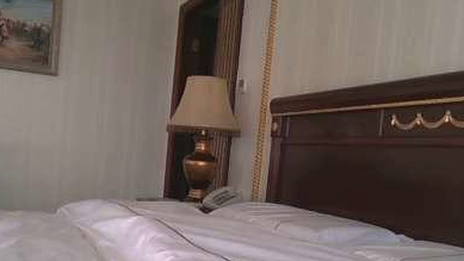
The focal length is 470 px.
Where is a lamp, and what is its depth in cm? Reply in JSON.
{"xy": [204, 111], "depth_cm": 252.8}
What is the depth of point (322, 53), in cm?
205.0
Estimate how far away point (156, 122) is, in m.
3.851
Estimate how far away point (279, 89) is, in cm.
235.4
